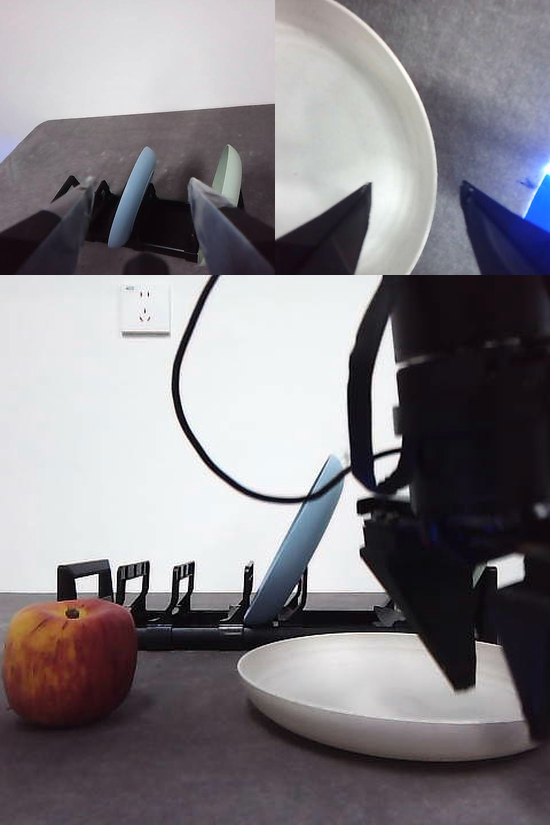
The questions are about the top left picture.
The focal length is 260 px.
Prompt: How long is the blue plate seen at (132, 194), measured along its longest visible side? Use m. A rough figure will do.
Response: Approximately 0.18 metres.

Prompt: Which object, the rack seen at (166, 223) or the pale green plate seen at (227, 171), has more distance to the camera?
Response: It's the rack.

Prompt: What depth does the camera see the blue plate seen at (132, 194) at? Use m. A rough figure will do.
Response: 0.41 metres or so.

